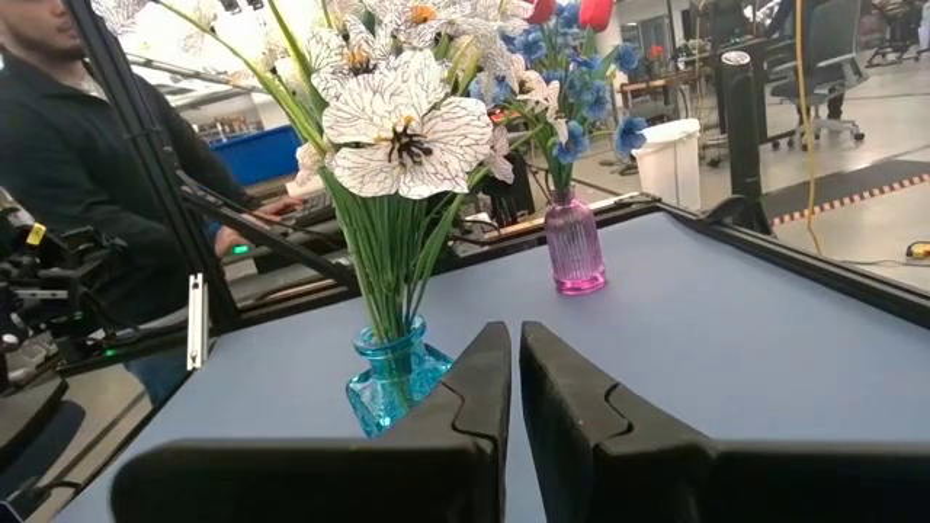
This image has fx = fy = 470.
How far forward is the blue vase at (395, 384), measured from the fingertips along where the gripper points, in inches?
5.7 inches.
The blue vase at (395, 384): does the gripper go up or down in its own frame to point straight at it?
Down.
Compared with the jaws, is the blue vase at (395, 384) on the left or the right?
Left.
